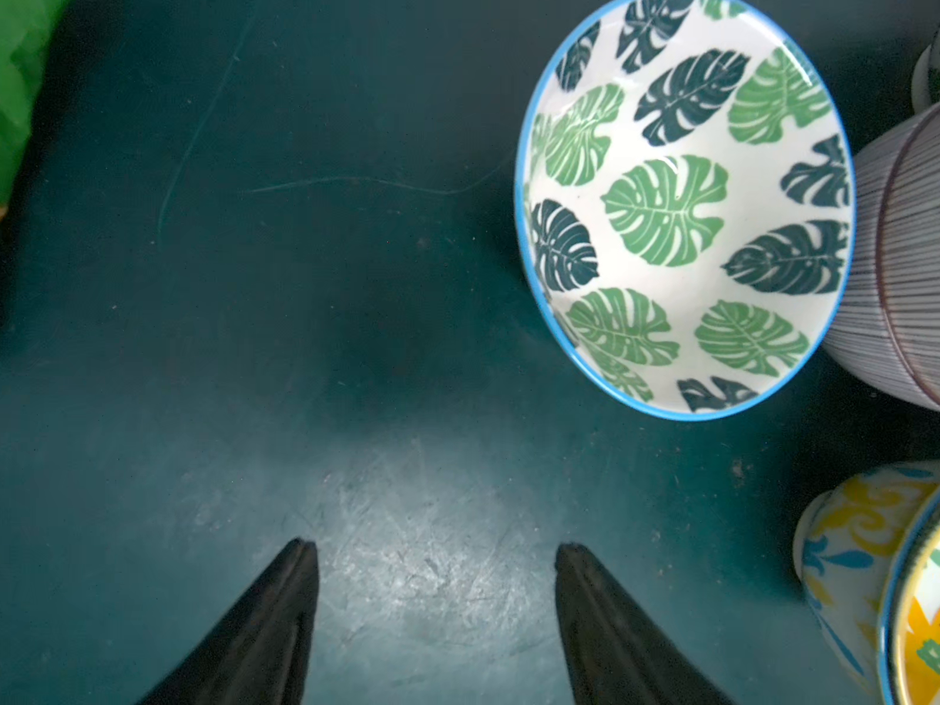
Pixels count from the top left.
the yellow floral bowl at (899,547) fingertip range	17.4 cm
the leaf bowl at (684,172) sideways distance from gripper	right by 9.9 cm
the leaf bowl at (684,172) distance from viewpoint	15.9 cm
the leaf bowl at (684,172) vert. offset from the gripper's centerline, wrist cam	up by 7.3 cm
